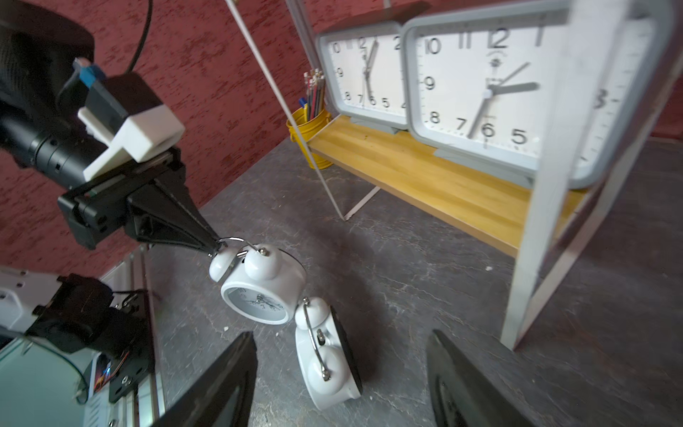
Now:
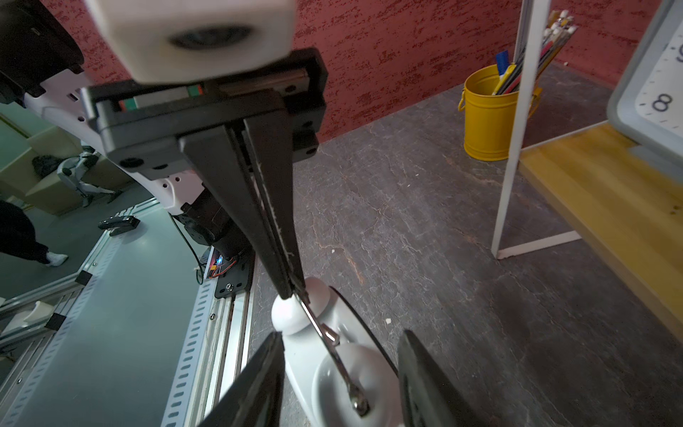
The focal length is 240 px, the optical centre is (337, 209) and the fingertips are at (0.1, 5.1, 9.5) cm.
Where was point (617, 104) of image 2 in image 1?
[335, 102]
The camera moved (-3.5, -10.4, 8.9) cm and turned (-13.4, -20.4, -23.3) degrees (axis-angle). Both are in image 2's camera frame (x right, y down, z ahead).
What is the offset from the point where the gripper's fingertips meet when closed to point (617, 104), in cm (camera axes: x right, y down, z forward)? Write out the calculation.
Match in image 1: (335, 102)
Lens distortion: small
Without the rotation = (335, 102) rotated by (13.4, 20.4, 23.3) degrees = (498, 40)
Parallax in x = 498 - 617 = -119 px
Pixels from centre = 498 - 337 = 161 px
Depth = (focal length * move right - pixels from centre * move ahead) / parallax = (240 * (-3.5) - 161 * 8.9) / (-119) = (-840 - 1432.9) / (-119) = -2272.9 / (-119) = 19.1 cm
Right of the camera ~ 22.4 cm
Down from the camera ~ -7.8 cm
From the fingertips = (right, down, depth) - fingertips = (22.4, -7.8, 19.1) - (0.1, 5.1, 9.5) = (22.3, -12.9, 9.6) cm
Between the fingers? no
